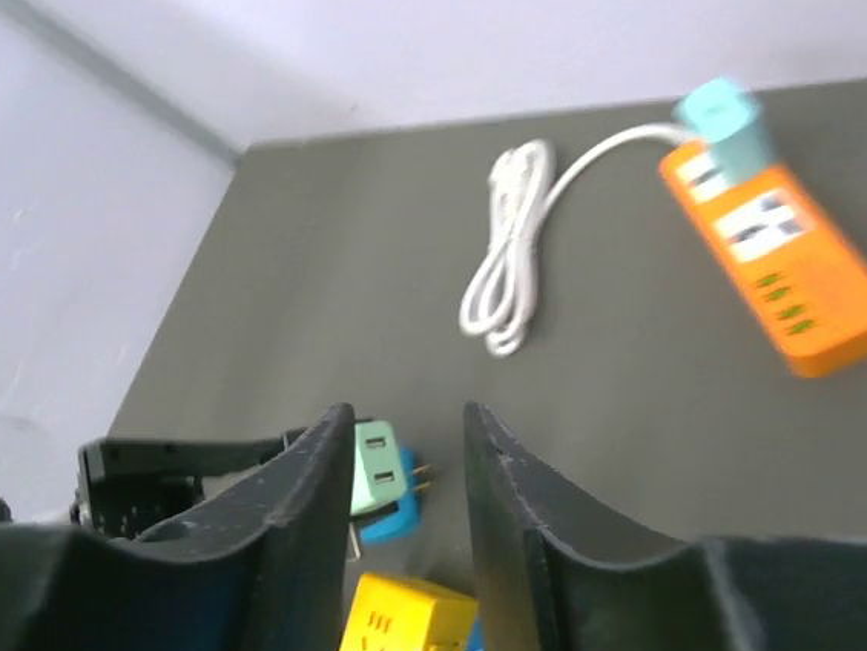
<question>How far would I have to move to get from the light blue plug located at x=720, y=112 to the orange socket strip located at x=818, y=298 in a straight line?</question>
<answer>About 10.9 centimetres.</answer>
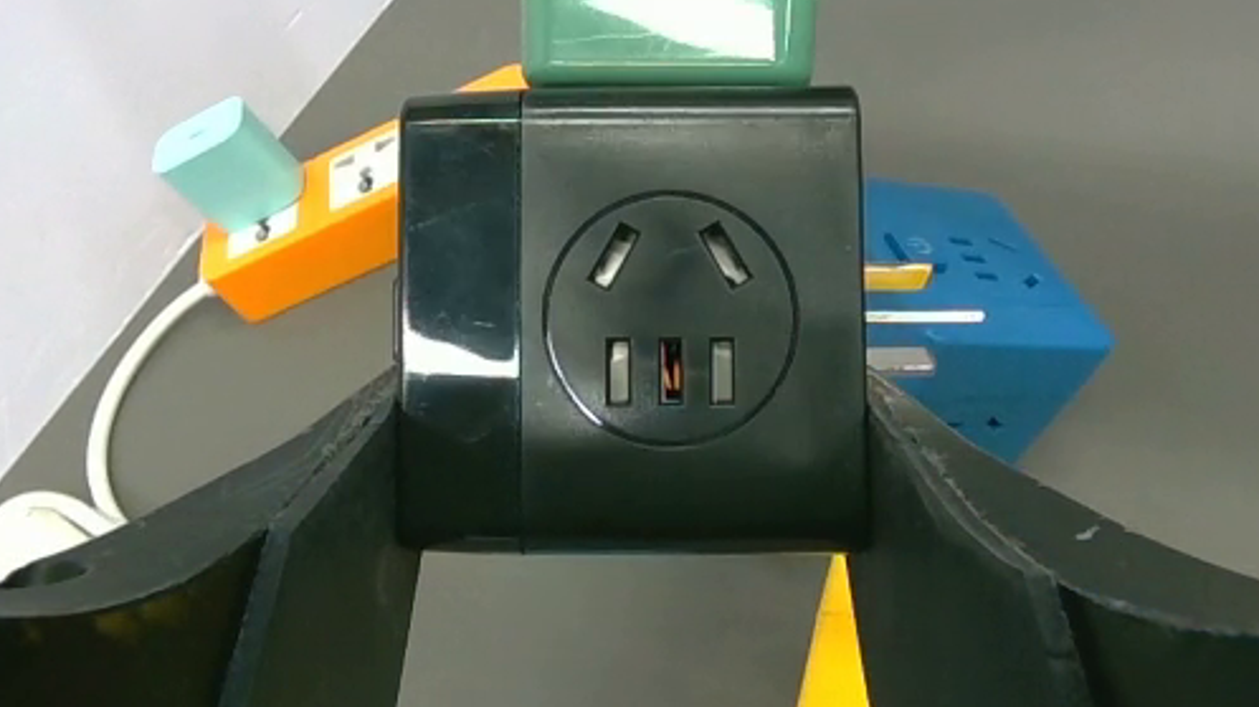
<question>How far would I have to move to get from the orange socket strip located at x=335, y=236 to the black cube socket located at x=632, y=338 in a straight line?</question>
<answer>About 31.2 centimetres.</answer>
